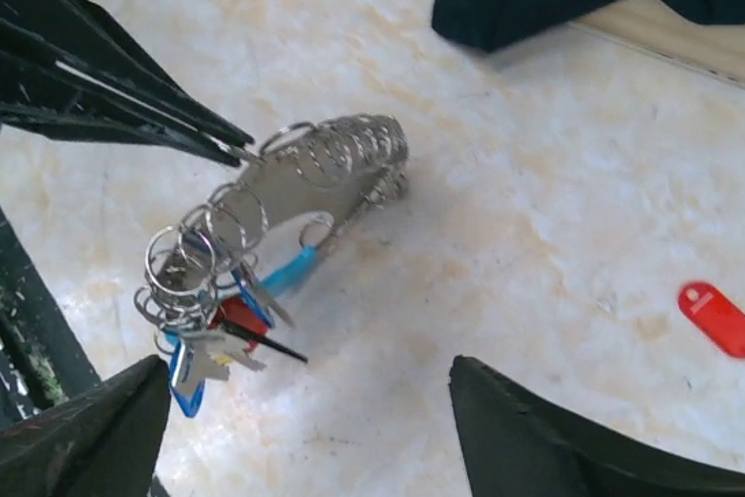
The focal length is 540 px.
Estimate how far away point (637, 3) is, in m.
0.28
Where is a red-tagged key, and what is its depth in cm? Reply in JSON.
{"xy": [733, 332], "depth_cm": 28.5}
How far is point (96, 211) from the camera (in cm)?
34.1
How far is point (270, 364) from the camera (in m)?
0.31
